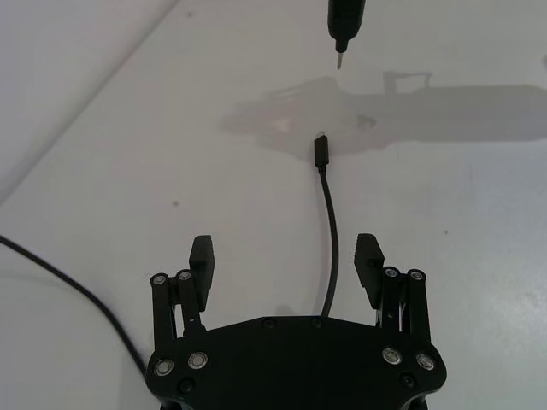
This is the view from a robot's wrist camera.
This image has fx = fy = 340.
<question>Tell me the distance from the viewpoint to the surface at (449, 250). In cm, please. Round it.</question>
<answer>~24 centimetres</answer>
<question>From where this photo was taken, how far away is the surface at (191, 91) in cm? Round it.</question>
<answer>~36 centimetres</answer>
<question>What is the distance between the surface at (460, 202) and the surface at (85, 132), measured point to point in cm? Round it.</question>
<answer>~37 centimetres</answer>
<question>Tell me by how much the surface at (404, 96) is farther from the camera than the surface at (460, 202). In cm, please. Round it.</question>
<answer>~6 centimetres</answer>
